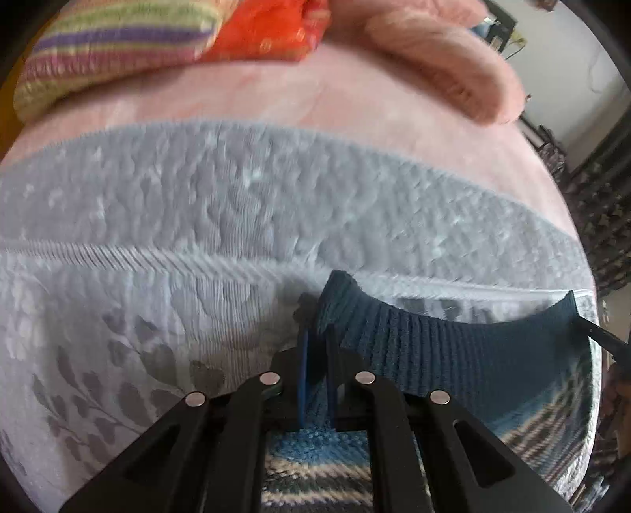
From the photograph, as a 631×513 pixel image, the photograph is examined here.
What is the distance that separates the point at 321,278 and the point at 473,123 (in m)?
0.52

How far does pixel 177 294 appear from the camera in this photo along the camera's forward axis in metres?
0.14

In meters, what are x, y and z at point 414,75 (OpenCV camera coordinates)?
(0.235, -0.459, 0.401)

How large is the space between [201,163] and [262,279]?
118 mm

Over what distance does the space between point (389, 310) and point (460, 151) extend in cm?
30.9

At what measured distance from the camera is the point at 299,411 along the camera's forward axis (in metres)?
0.07

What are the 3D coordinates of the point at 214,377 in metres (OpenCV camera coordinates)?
(-0.060, 0.065, 0.125)

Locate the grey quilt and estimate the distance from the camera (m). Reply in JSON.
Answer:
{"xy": [237, 205], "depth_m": 0.168}

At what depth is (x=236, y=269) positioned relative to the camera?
0.15m

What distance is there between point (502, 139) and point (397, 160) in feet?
1.54

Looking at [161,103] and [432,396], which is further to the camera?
[161,103]

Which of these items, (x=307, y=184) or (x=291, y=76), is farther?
(x=291, y=76)

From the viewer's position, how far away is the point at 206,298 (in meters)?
0.14

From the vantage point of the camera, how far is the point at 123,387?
0.344 ft

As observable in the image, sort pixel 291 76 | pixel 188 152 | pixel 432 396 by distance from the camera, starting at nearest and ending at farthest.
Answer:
pixel 432 396 < pixel 188 152 < pixel 291 76

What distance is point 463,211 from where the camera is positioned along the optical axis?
0.23 m

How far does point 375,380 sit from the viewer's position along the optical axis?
74mm

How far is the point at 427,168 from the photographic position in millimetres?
244
